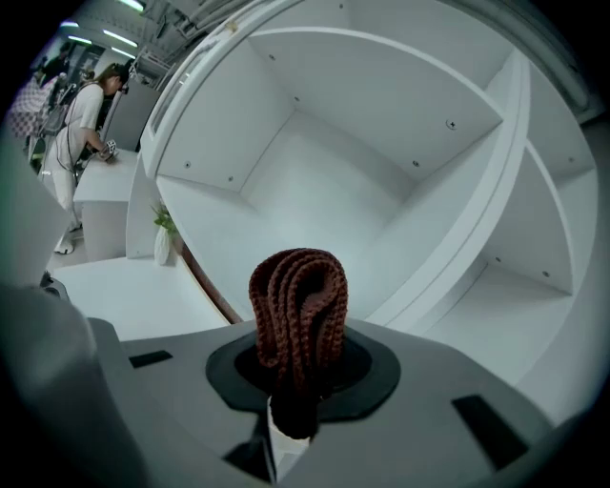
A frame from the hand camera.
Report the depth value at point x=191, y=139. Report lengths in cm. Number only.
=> 20.1
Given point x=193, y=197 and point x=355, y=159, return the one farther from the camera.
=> point x=355, y=159
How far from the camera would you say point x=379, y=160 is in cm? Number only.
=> 28.5
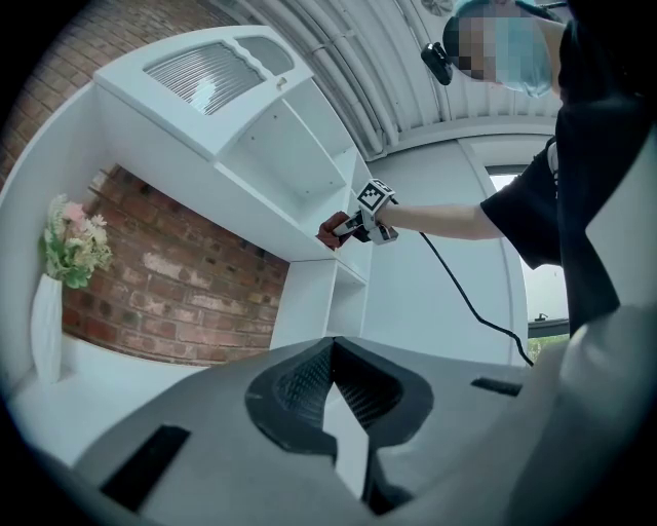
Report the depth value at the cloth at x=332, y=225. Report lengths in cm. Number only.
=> 45.1
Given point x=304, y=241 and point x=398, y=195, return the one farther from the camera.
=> point x=398, y=195
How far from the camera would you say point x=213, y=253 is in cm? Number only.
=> 45.1
